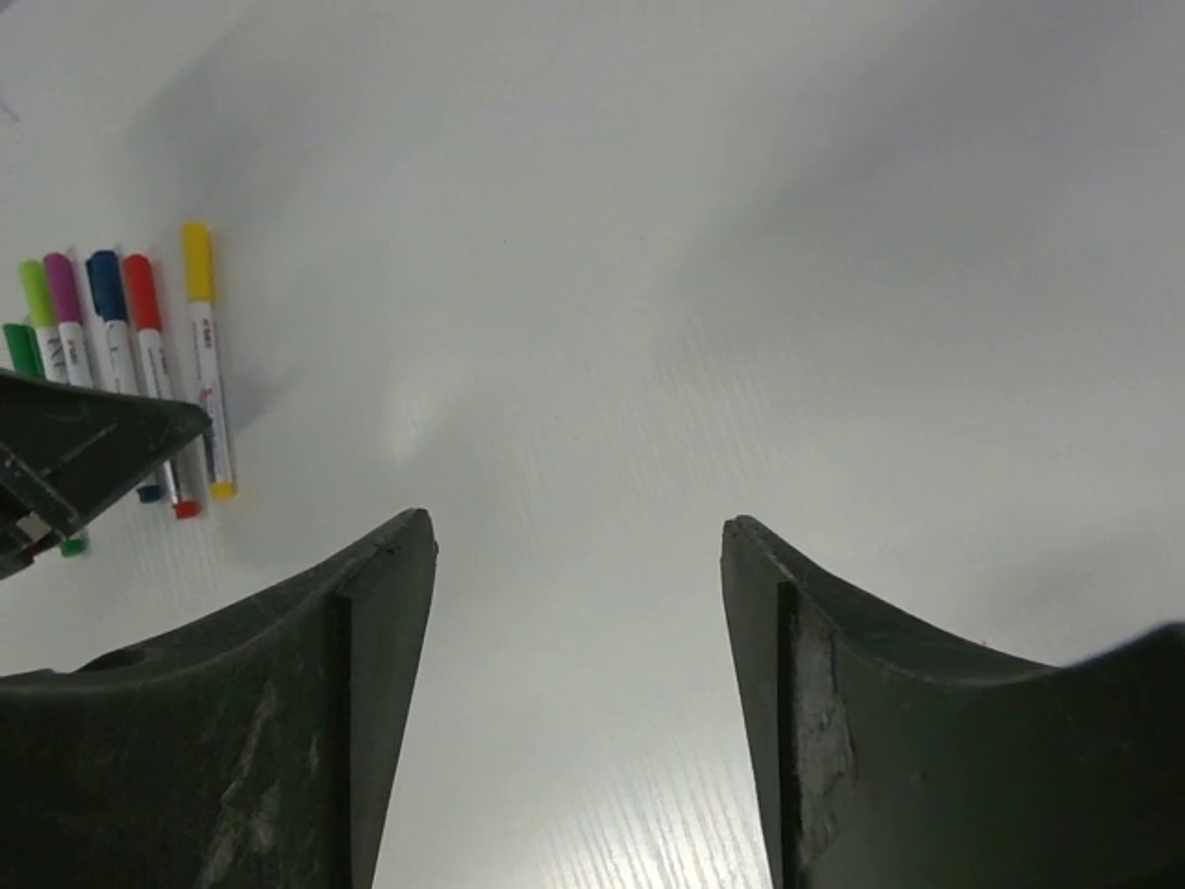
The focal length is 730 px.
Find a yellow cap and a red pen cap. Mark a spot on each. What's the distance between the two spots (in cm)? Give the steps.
Yellow cap: at (195, 236), depth ≈ 36.8 cm
Red pen cap: at (137, 269), depth ≈ 37.9 cm
Gap across the image ≈ 3.9 cm
Depth gap = 37.9 - 36.8 = 1.1 cm
Distance = √(gap across the image² + depth gap²) = √(3.9² + 1.1²) = 4.1 cm
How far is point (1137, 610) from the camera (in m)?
0.227
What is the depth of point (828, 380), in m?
0.263
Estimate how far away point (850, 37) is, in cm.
26.5
